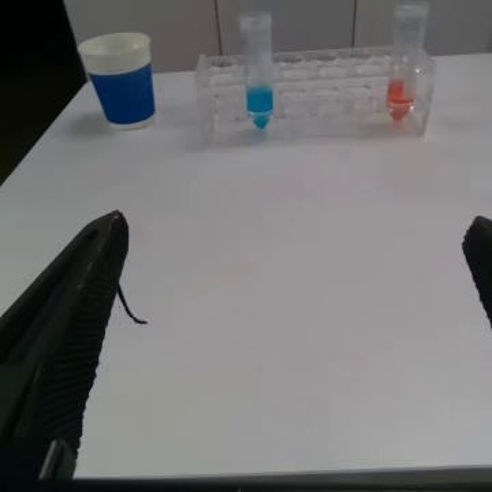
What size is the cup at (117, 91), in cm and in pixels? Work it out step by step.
Physical size ≈ 10.5 cm
Opposite edges: (113, 34), (120, 128)
Apparent size = sqrt((120 - 113)^2 + (128 - 34)^2) = 94 px
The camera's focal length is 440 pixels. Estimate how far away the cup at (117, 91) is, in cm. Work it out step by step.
Distance from the camera = focal length * physical size / apparent size = 440 * 10.5 / 94 = 49.1 cm
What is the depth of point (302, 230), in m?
0.358
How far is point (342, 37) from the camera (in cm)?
130.9
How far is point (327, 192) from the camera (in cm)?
39.6
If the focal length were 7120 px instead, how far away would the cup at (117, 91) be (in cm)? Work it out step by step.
Distance from the camera = focal length * physical size / apparent size = 7120 * 10.5 / 94 = 795.3 cm
